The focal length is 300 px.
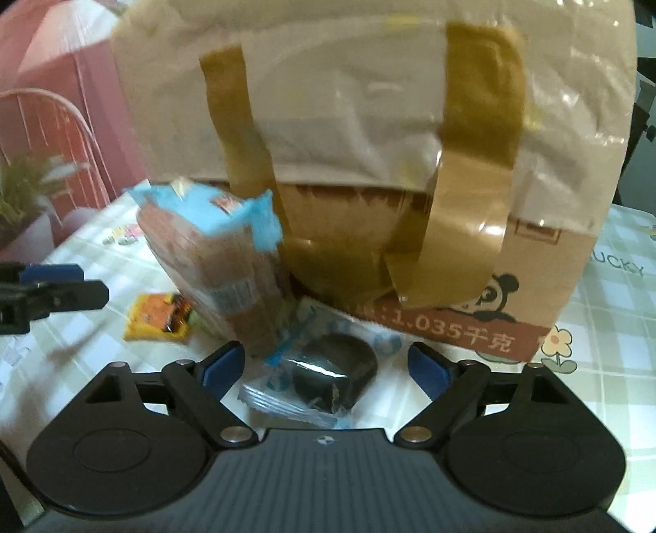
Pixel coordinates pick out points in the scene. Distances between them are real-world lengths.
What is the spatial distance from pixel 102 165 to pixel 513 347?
0.65 metres

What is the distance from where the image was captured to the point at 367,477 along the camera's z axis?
4.4cm

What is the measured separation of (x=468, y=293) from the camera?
0.11 metres

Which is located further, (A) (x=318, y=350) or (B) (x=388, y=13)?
(A) (x=318, y=350)

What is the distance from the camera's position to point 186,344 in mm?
195

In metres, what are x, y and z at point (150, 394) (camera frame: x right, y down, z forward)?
(-0.052, 0.037, 0.075)

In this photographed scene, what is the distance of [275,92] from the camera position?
111 millimetres

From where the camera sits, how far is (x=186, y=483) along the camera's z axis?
3.9 cm

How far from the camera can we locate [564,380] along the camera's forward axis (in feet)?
0.44

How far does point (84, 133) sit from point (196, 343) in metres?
0.49

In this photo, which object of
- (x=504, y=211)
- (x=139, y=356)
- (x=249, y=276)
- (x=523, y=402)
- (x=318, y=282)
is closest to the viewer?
(x=523, y=402)

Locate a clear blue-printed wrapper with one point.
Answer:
(328, 377)

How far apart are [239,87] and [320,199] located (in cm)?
6.6

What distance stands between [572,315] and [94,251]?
0.51 metres

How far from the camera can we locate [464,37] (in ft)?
0.23

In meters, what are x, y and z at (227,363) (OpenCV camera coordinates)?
(-0.036, 0.034, 0.105)

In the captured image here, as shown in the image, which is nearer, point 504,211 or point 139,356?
point 504,211

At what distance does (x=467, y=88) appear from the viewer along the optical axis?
0.08m
